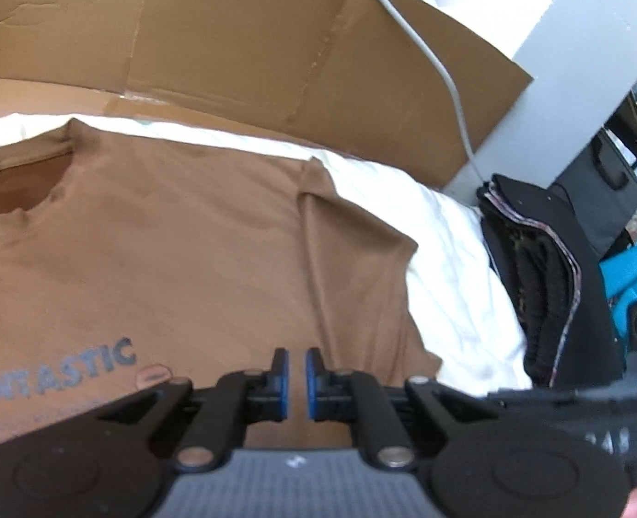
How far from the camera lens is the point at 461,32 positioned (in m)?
0.262

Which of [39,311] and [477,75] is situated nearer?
[39,311]

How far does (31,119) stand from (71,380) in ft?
0.807

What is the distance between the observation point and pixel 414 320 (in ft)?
0.840

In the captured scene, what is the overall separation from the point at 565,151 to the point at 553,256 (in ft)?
0.833

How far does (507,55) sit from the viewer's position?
270 millimetres

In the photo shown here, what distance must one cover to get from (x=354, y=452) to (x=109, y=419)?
0.059 m

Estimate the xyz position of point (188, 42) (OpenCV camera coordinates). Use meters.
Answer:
(-0.129, -0.228, 0.285)

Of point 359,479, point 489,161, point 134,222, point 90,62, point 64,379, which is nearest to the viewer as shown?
point 359,479

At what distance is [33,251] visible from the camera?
0.159 m

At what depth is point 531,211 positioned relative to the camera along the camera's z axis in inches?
11.95

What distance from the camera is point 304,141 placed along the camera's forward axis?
1.252ft

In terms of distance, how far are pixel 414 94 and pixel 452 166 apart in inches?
4.78

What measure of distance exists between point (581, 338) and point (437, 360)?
5.98 inches

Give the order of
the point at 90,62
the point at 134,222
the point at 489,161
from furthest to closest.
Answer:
the point at 489,161
the point at 90,62
the point at 134,222

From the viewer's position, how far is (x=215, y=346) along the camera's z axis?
18.6 cm

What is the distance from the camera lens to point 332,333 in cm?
22.4

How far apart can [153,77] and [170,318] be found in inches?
11.21

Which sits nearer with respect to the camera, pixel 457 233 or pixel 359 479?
pixel 359 479

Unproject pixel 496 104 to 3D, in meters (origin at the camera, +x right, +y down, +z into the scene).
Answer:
(0.208, -0.180, 0.330)

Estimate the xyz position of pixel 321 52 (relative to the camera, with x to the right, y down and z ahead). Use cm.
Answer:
(0.6, -20.9, 30.3)

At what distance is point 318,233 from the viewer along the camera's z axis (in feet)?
0.844
